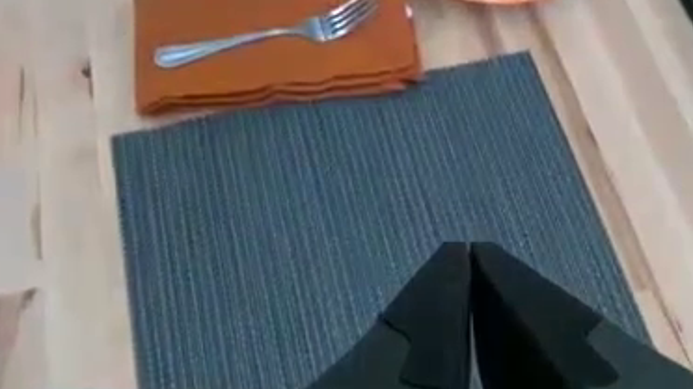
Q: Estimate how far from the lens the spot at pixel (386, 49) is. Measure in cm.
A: 50.6 cm.
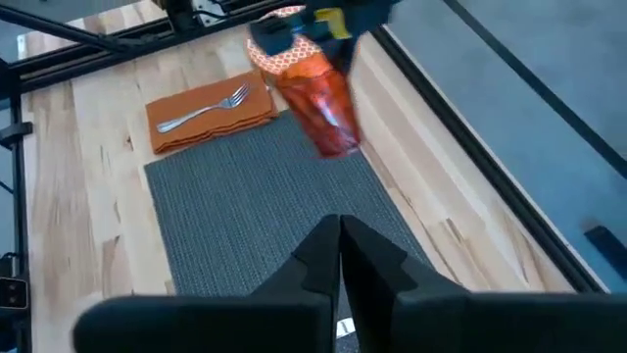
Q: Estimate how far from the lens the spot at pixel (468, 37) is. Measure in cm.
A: 169.5 cm.
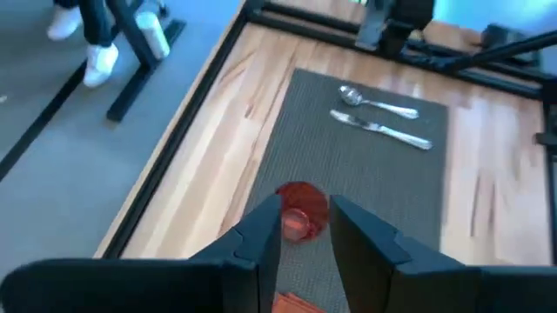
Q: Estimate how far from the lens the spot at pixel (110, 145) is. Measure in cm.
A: 133.7 cm.
